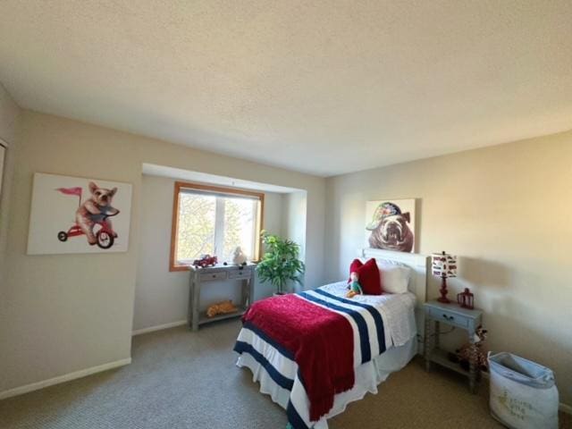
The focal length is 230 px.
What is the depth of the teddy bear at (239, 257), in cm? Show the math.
Opposite edges: (240, 246), (240, 265)
Physical size ~ 31.1 cm
Apparent size = 265 - 246 = 19 px
Distance from the camera = focal length * physical size / apparent size = 230 * 31.1 / 19 = 376.5 cm
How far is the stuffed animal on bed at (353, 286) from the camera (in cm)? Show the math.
Opposite edges: (354, 271), (354, 297)
Physical size ~ 30.2 cm
Apparent size = 297 - 271 = 26 px
Distance from the camera = focal length * physical size / apparent size = 230 * 30.2 / 26 = 267.2 cm
